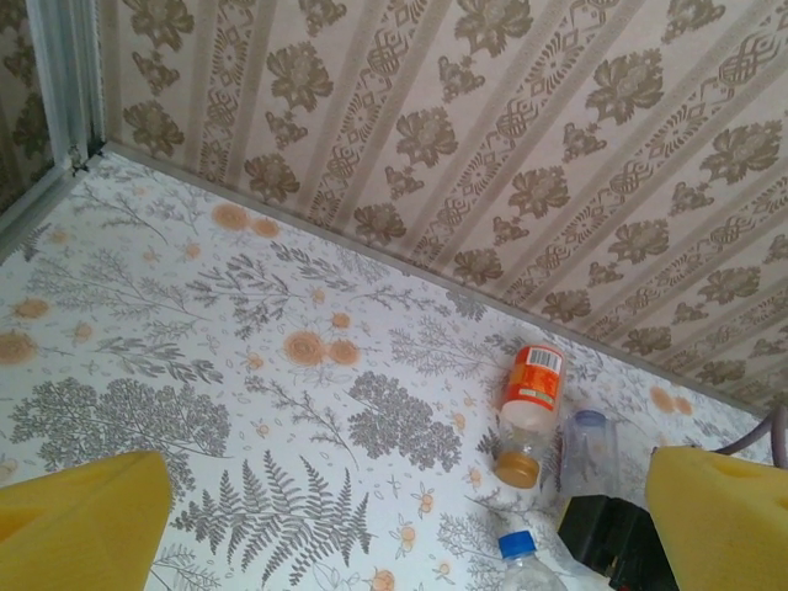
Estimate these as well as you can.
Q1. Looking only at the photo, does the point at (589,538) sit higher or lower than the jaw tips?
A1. lower

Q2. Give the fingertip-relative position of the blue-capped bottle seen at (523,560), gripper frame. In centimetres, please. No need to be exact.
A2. 11 cm to the right, then 32 cm down, then 21 cm forward

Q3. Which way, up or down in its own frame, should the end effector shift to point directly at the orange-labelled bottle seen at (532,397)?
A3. down

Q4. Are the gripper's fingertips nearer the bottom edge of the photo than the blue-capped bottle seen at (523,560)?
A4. no

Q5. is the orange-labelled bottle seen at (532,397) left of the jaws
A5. no

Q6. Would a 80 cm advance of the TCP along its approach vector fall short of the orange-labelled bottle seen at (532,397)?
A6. no

